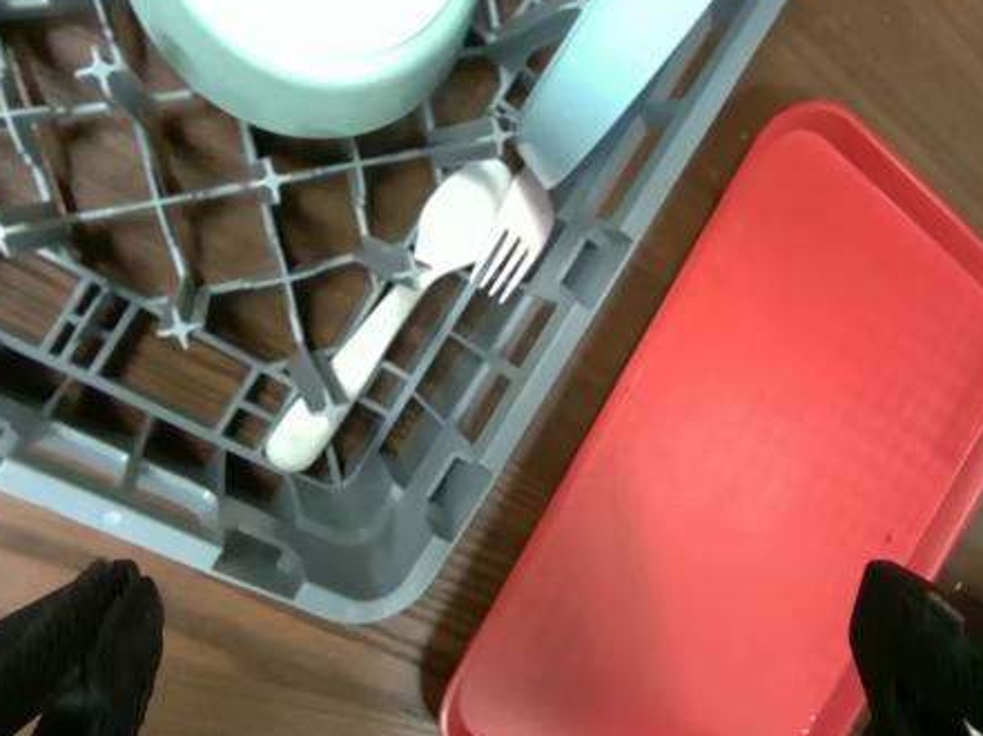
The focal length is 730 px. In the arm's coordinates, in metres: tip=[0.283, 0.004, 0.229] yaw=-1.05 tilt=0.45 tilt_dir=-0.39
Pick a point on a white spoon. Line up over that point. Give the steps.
White spoon: pixel (453, 226)
Where the gripper would land: (311, 322)
Offset right in the picture: about 0.054 m
Offset up in the picture: about 0.043 m
Picture right, in the arm's axes = (cos(yaw), sin(yaw)) = (cos(-1.05), sin(-1.05)) = (0.498, -0.867)
Picture up, in the arm's axes = (-sin(yaw), cos(yaw)) = (0.867, 0.498)
Move = offset right * picture right + offset up * picture up = 0.054 * (0.498, -0.867) + 0.043 * (0.867, 0.498) = (0.064, -0.025) m
New position = tip + move = (0.283, 0.004) + (0.064, -0.025) = (0.347, -0.021) m
Distance to move = sqrt(0.064^2 + (-0.025)^2) = 0.069 m
Lined up to begin with (within 0.02 m)? 0.069 >= 0.02, so no
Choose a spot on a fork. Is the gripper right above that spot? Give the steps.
Fork: pixel (518, 237)
Where the gripper would land: (311, 322)
Offset right in the picture: about 0.073 m
Offset up in the picture: about 0.039 m
Picture right, in the arm's axes = (cos(yaw), sin(yaw)) = (cos(-1.05), sin(-1.05)) = (0.498, -0.867)
Picture up, in the arm's axes = (-sin(yaw), cos(yaw)) = (0.867, 0.498)
Move = offset right * picture right + offset up * picture up = 0.073 * (0.498, -0.867) + 0.039 * (0.867, 0.498) = (0.070, -0.044) m
New position = tip + move = (0.283, 0.004) + (0.070, -0.044) = (0.353, -0.040) m
Distance to move = sqrt(0.070^2 + (-0.044)^2) = 0.083 m
Lined up (within 0.02 m)? 0.083 >= 0.02, so no
